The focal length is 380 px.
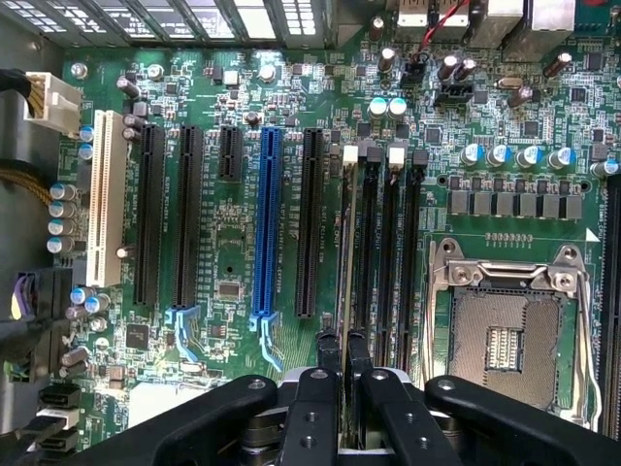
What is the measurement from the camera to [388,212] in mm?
183

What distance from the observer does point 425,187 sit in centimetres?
18.5

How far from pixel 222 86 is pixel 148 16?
43 millimetres

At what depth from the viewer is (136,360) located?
198mm

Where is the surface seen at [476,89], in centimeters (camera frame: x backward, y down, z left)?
(-18.4, -7.1, -8.1)

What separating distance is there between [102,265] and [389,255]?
0.456 feet

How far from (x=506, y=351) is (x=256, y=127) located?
0.536ft

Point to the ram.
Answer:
(346, 262)

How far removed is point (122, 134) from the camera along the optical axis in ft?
0.616

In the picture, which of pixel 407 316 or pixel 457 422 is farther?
pixel 407 316

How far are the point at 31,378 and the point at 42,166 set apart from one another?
4.12 inches

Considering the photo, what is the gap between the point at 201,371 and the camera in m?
0.195

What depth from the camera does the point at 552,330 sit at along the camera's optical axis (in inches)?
7.05

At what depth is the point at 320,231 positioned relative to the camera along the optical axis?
0.189 metres

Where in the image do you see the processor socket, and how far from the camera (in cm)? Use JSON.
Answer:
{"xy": [505, 331], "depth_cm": 18.0}

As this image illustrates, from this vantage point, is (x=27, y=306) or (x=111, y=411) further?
(x=111, y=411)

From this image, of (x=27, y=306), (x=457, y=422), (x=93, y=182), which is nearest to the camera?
(x=457, y=422)

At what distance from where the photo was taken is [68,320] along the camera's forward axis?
19.6cm

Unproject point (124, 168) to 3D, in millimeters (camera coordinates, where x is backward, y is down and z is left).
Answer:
(-195, -35, 95)
